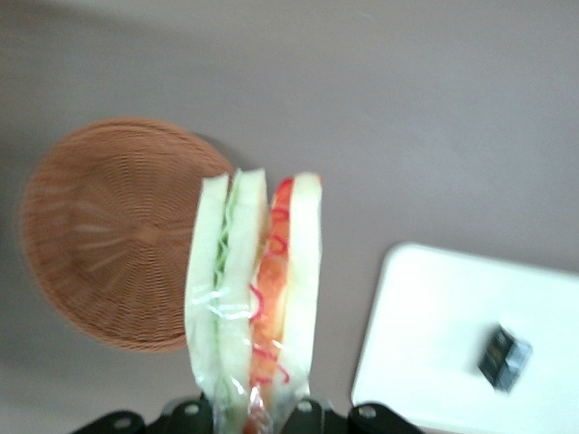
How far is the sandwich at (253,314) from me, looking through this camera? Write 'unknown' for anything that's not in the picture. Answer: 12.0 centimeters.
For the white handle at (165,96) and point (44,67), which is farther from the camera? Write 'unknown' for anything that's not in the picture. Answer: unknown
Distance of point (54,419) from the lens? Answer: 58.2 centimeters.
